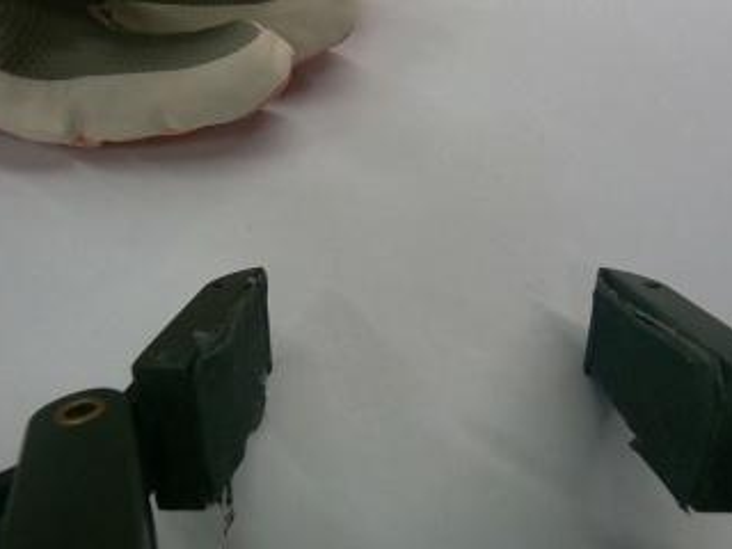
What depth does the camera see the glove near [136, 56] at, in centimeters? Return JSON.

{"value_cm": 11.9}

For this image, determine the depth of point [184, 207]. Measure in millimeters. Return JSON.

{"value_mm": 138}

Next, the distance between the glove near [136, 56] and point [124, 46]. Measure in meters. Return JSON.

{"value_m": 0.004}

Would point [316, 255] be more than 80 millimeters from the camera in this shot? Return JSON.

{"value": true}

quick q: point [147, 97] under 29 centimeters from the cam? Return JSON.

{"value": true}

